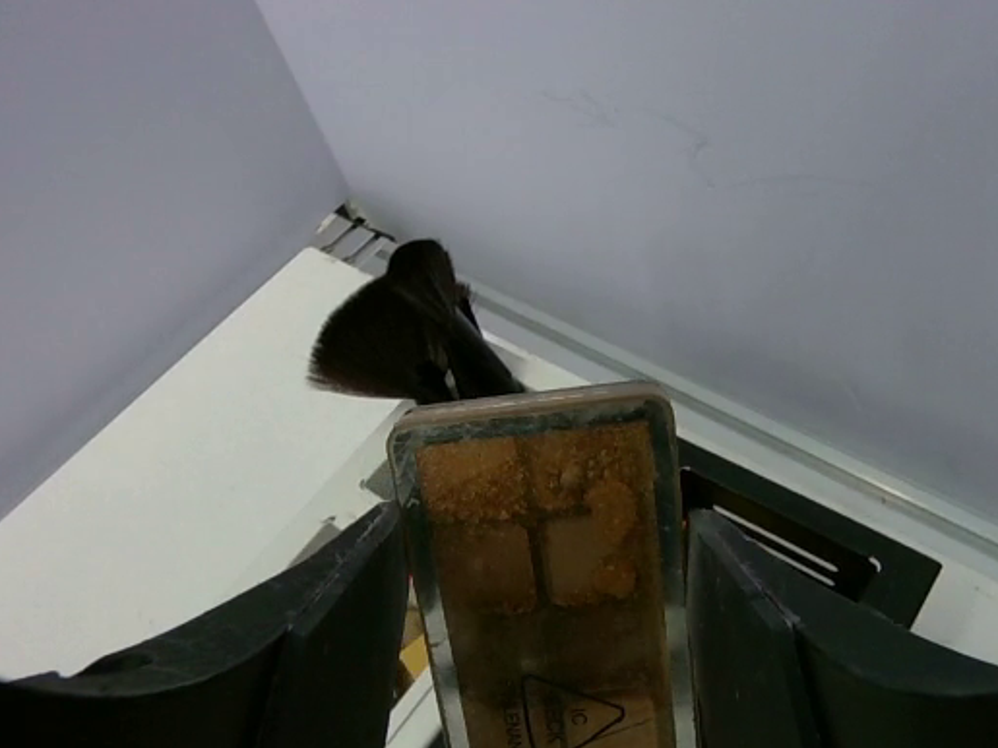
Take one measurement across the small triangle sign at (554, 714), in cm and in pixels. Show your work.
Physical span ≈ 1.6 cm
Opposite edges: (526, 723), (604, 700)
Span in the image = √((604 - 526)² + (723 - 700)²) = 81 px
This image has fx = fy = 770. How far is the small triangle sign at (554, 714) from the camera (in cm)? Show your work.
Depth = focal length · physical span / span in the image = 770 · 1.6 / 81 = 15.2 cm
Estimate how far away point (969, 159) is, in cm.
29.1
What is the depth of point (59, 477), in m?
0.53
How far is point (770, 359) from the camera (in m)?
0.46
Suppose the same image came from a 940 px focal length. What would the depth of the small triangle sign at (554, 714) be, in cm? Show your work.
Depth = focal length · physical span / span in the image = 940 · 1.6 / 81 = 18.6 cm
